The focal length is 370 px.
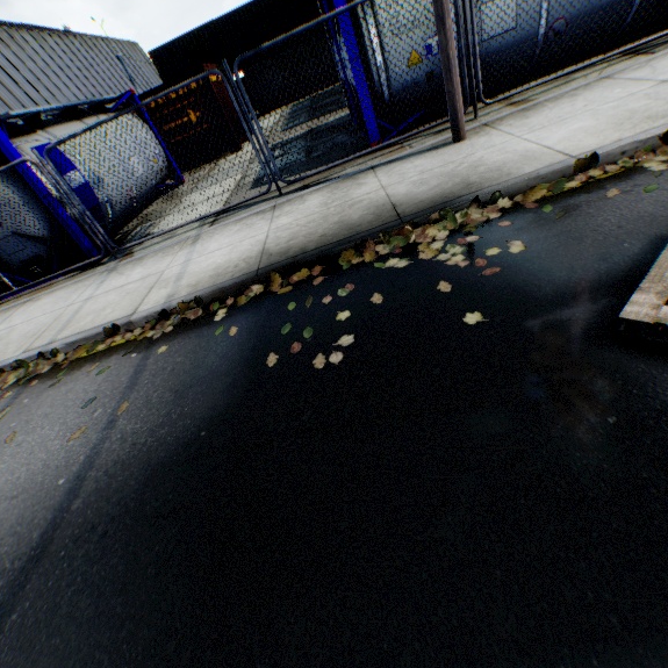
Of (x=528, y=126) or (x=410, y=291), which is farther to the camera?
(x=528, y=126)

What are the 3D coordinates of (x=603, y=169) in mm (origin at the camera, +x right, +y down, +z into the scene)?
(2841, -1739, 3945)

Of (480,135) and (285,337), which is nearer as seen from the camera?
(285,337)

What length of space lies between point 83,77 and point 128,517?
45476 millimetres

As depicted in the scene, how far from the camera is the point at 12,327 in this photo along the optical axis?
6.59 metres

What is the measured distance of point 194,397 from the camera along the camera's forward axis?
132 inches

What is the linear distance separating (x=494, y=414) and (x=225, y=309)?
334 centimetres

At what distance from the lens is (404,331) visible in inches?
121

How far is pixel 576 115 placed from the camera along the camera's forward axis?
16.4ft

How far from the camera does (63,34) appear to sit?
3489cm

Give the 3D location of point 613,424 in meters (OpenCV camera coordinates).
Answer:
(1.44, 0.47, 1.91)

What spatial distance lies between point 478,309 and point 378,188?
324 cm

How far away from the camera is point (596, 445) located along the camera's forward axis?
1.86m

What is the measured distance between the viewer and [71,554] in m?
2.46

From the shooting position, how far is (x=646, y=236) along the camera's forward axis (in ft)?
9.68

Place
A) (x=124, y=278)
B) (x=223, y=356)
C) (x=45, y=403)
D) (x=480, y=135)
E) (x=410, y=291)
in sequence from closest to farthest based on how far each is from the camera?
(x=410, y=291), (x=223, y=356), (x=45, y=403), (x=480, y=135), (x=124, y=278)

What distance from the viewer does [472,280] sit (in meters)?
3.29

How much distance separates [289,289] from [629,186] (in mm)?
3555

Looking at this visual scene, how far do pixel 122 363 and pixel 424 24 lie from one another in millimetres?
7229

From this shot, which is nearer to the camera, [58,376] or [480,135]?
[58,376]

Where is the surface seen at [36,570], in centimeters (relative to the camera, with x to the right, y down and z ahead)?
(-198, 158, 245)

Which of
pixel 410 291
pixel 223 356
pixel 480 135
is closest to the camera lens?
pixel 410 291

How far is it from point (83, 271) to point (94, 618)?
790 centimetres
